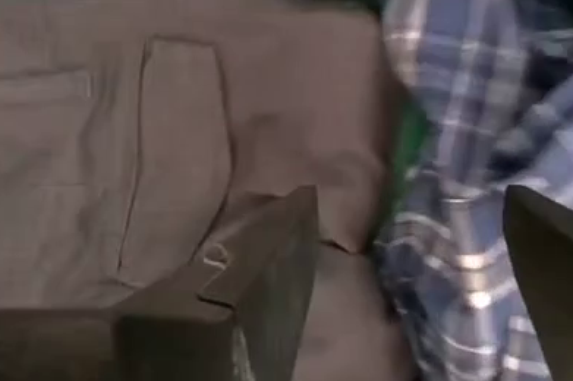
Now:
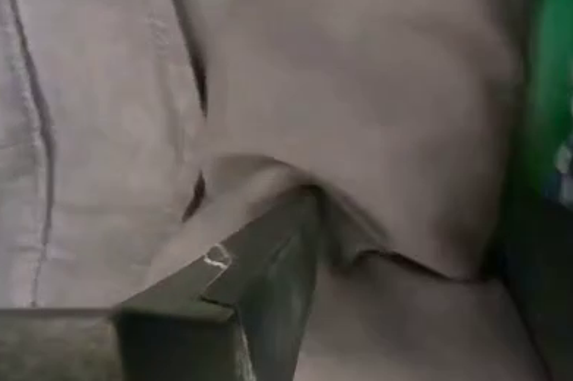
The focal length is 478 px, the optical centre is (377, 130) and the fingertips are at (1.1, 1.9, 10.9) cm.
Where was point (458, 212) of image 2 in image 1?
[355, 224]
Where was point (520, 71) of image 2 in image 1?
[386, 171]
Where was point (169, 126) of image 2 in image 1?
[213, 172]
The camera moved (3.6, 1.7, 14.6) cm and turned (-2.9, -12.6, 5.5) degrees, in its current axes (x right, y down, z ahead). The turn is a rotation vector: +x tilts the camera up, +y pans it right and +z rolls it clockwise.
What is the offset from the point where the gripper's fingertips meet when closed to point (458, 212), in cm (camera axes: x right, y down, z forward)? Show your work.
Match in image 1: (355, 224)
Lens distortion: small, but the point shifts too little to triangulate reliably
Estimated depth: about 10.0 cm
Right of the camera = (x - centre x) * depth / focal length = (458 - 377) * 10.0 / 478 = 1.7 cm
Down from the camera = (y - centre y) * depth / focal length = (212 - 130) * 10.0 / 478 = 1.7 cm
Offset = (right, down, depth) - fingertips = (1.7, 1.7, 10.0) - (1.1, 1.9, 10.9) = (0.6, -0.2, -0.9) cm
If I closed now, would that point be between the fingertips? yes
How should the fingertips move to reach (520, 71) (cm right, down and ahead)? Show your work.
Match in image 1: (386, 171)
Lens distortion: small
Without the rotation = (386, 171) rotated by (2.9, 12.6, -5.5) degrees = (496, 141)
Parallax in y = 141 - 71 = 70 px
Pixels from centre = 141 - 130 = 11 px
Depth = (focal length * move down - pixels from centre * move ahead) / parallax = (478 * 1.7 - 11 * 14.6) / 70 = (812.6 - 160.6) / 70 = 652 / 70 = 9.3 cm
Right of the camera = (x - centre x) * depth / focal length = (520 - 377) * 9.3 / 478 = 2.8 cm
Down from the camera = (y - centre y) * depth / focal length = (71 - 130) * 9.3 / 478 = -1.1 cm
Offset = (right, down, depth) - fingertips = (2.8, -1.1, 9.3) - (1.1, 1.9, 10.9) = (1.7, -3.0, -1.6) cm
If I closed now, would that point be between the fingertips? no
